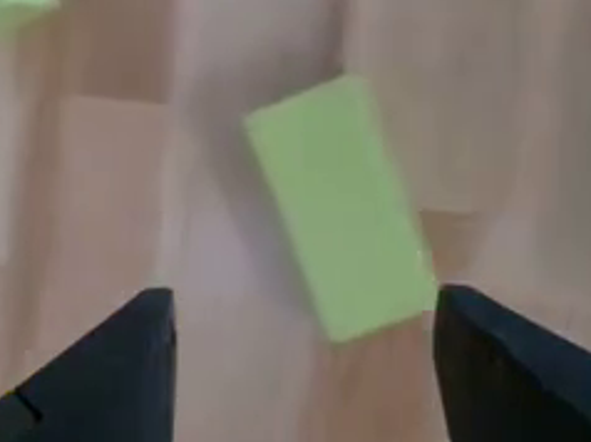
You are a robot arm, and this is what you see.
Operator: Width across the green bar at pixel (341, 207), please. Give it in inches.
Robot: About 1.2 in.
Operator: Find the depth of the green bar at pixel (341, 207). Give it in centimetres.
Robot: About 19.5 cm.
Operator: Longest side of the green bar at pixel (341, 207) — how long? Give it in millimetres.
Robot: About 61 mm.
